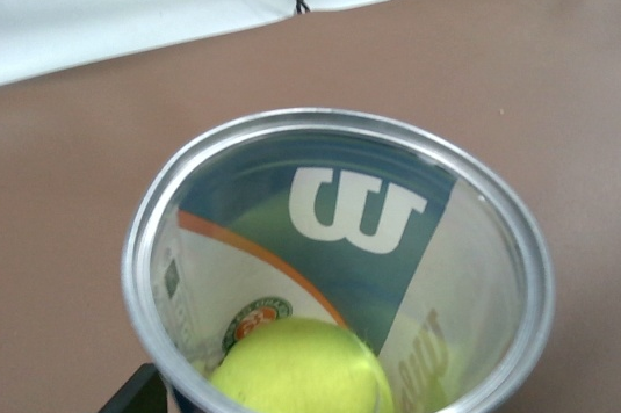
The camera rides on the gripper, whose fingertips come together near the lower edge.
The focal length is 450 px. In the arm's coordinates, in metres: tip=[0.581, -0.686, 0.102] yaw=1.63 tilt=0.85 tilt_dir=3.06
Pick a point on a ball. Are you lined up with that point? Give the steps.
Ball: pixel (302, 371)
Where the gripper would land if lowered straight down: (299, 392)
Error right in the picture ≈ 0.000 m
Error up in the picture ≈ 0.004 m
Picture right, in the arm's axes = (cos(yaw), sin(yaw)) = (cos(1.63), sin(1.63)) = (-0.059, 0.998)
Picture up, in the arm's axes = (-sin(yaw), cos(yaw)) = (-0.998, -0.059)
Move = error right × picture right + error up × picture up = 0.000 × (-0.059, 0.998) + 0.004 × (-0.998, -0.059) = (-0.004, 0.000) m
Target = tip + move = (0.581, -0.686) + (-0.004, 0.000) = (0.577, -0.686) m
Distance to move = √((-0.004)² + 0.000²) = 0.004 m
Lined up (within 0.02 m)? 0.004 < 0.02, so yes
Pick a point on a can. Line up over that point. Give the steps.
Can: pixel (337, 244)
Where the gripper would land if lowered straight down: (299, 392)
Error right in the picture ≈ 0.011 m
Error up in the picture ≈ 0.049 m
Picture right, in the arm's axes = (cos(yaw), sin(yaw)) = (cos(1.63), sin(1.63)) = (-0.059, 0.998)
Picture up, in the arm's axes = (-sin(yaw), cos(yaw)) = (-0.998, -0.059)
Move = error right × picture right + error up × picture up = 0.011 × (-0.059, 0.998) + 0.049 × (-0.998, -0.059) = (-0.050, 0.008) m
Target = tip + move = (0.581, -0.686) + (-0.050, 0.008) = (0.531, -0.678) m
Distance to move = √((-0.050)² + 0.008²) = 0.051 m
Lined up before moving (within 0.02 m)? 0.051 ≥ 0.02, so no
